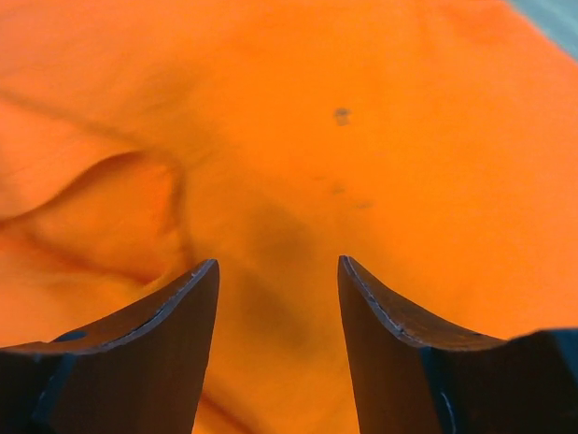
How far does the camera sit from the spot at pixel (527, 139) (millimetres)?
around 195 mm
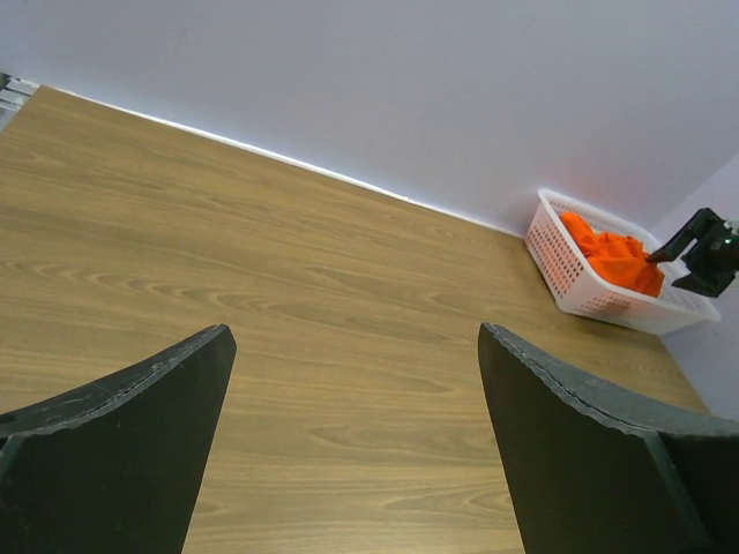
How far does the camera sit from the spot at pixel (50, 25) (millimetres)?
around 562 mm
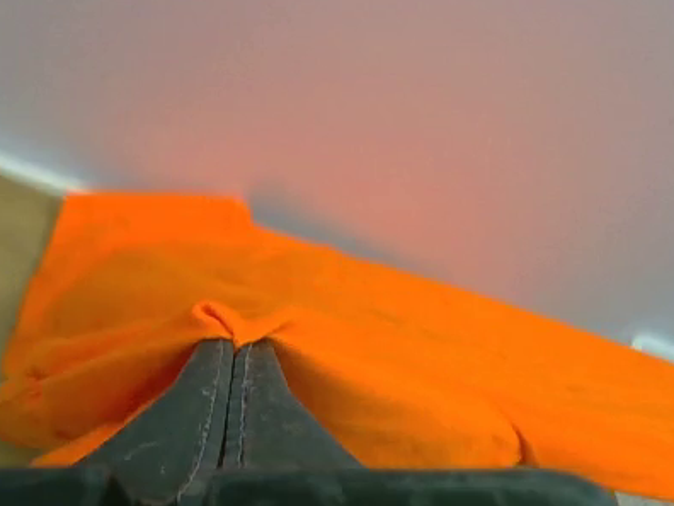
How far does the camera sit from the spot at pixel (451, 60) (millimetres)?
around 553 mm
